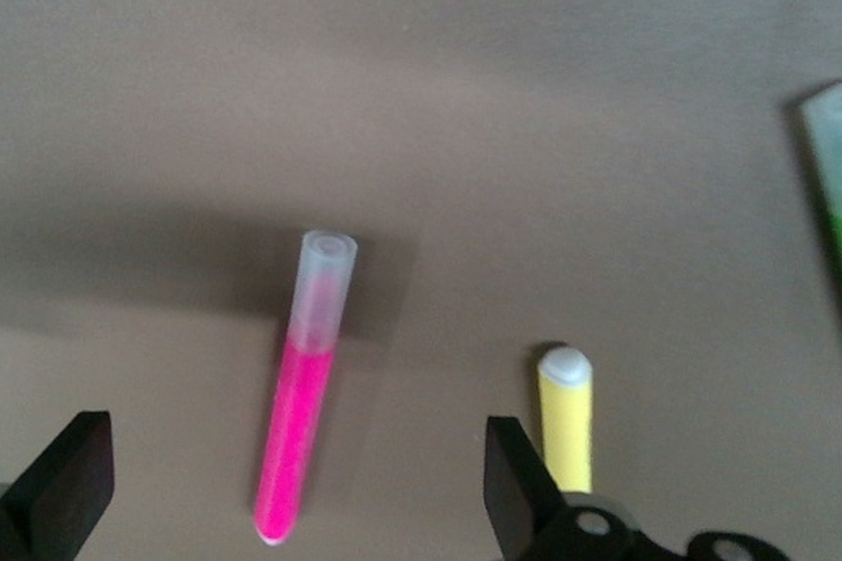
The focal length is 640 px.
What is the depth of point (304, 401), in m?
0.21
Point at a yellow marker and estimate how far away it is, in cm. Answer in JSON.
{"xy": [568, 419], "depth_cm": 20.9}
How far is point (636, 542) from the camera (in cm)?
10.4
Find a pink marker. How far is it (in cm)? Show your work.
Position in the image: (298, 391)
Edge pixels: (277, 384), (323, 393)
Span in pixels = √((323 - 277)² + (393 - 384)²) = 47 px
True span ≈ 1.6 cm
Distance = focal length × true span / span in pixels = 640 × 1.6 / 47 = 21.8 cm
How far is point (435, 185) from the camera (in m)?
0.18
